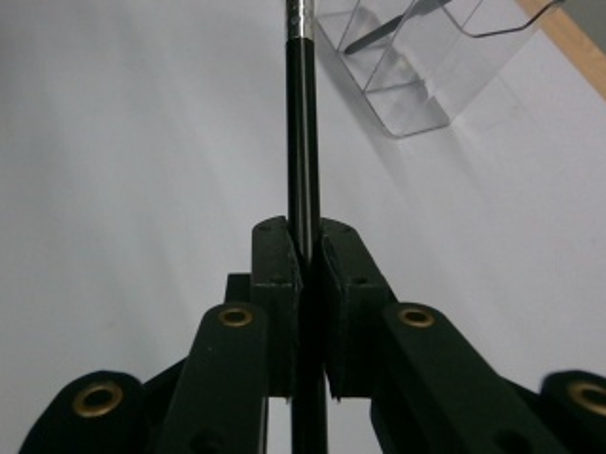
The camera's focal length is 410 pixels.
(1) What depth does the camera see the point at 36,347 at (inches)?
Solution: 6.8 inches
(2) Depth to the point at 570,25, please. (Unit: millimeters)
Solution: 463 millimeters
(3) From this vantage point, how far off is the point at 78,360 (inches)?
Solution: 6.9 inches
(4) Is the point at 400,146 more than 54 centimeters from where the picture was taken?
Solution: No
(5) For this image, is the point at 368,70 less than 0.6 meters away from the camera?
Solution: Yes
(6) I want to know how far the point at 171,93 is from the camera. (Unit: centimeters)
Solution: 25.6 centimeters
